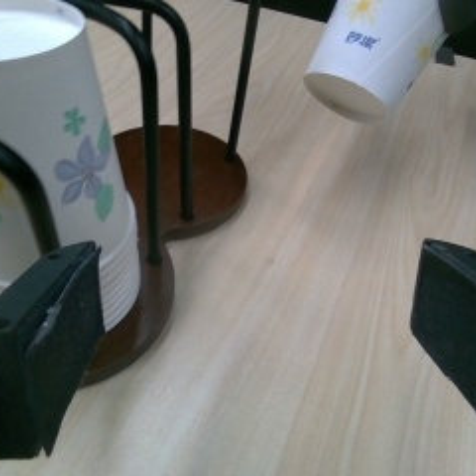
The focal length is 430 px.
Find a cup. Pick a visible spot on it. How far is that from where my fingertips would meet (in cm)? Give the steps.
Where the fingertips would meet: at (255, 262), depth ~ 11.2 cm
Cup: at (383, 34), depth ~ 21.3 cm
Forward = object depth - fingertip depth = 21.3 - 11.2 = 10.1 cm
Right of the fingertips ~ 7.4 cm
Down from the fingertips ~ -10.8 cm
Straight-line distance = sqrt(forward**2 + right**2 + down**2) = sqrt(10.1**2 + 7.4**2 + (-10.8)**2) = 16.5 cm
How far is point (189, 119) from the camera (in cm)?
20.2
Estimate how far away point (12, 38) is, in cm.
12.0
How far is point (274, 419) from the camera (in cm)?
18.4
